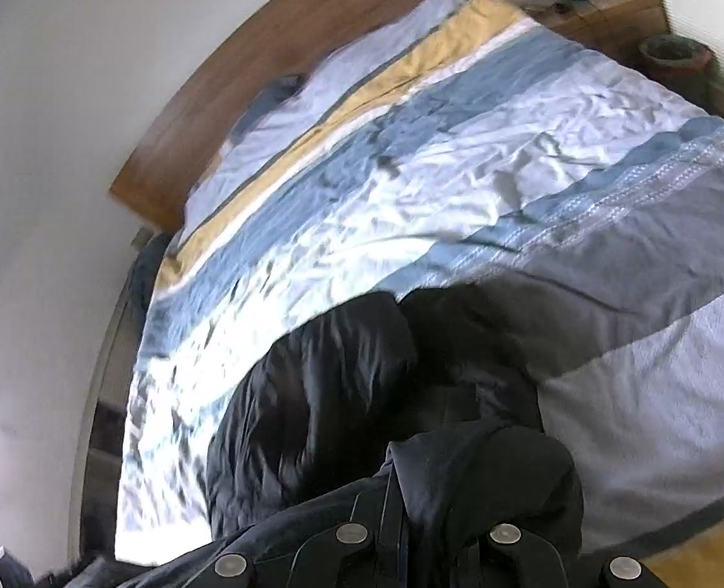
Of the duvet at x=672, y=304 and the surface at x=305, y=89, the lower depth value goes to the duvet at x=672, y=304.
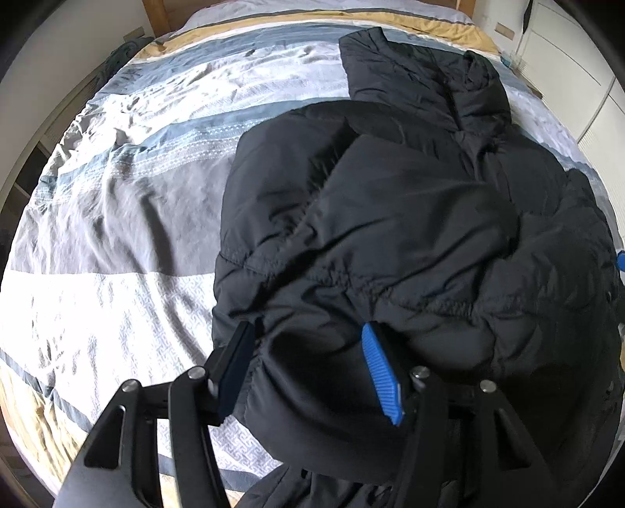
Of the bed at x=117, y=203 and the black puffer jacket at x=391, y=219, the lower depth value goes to the black puffer jacket.
